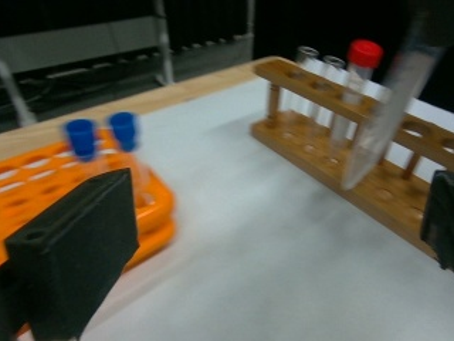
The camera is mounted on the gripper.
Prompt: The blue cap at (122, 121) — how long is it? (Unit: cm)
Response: 2.2 cm

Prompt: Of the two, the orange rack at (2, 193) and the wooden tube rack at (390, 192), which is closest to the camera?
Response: The orange rack

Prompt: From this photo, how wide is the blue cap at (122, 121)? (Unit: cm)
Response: 1.3 cm

